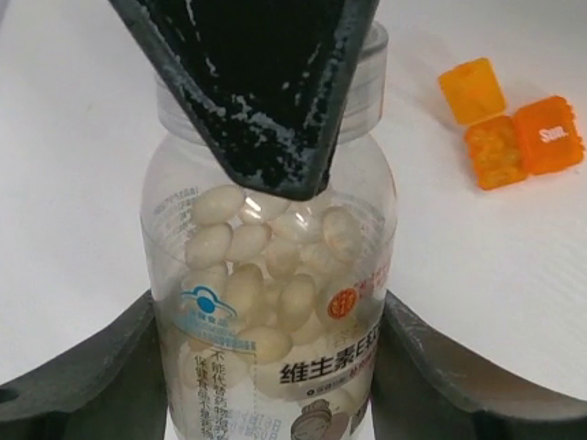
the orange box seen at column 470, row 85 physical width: 2.8 cm.
